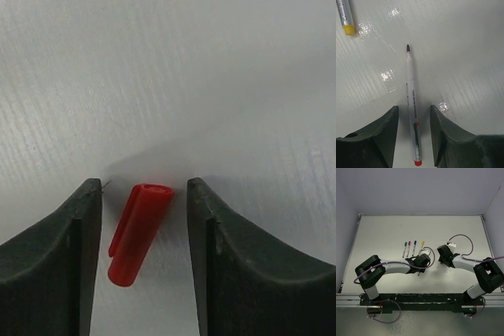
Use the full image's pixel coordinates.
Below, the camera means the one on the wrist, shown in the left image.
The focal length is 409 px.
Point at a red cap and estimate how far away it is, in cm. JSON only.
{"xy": [140, 232], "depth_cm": 14.8}
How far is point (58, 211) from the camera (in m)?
0.11
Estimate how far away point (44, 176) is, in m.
0.16
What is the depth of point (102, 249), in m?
0.16
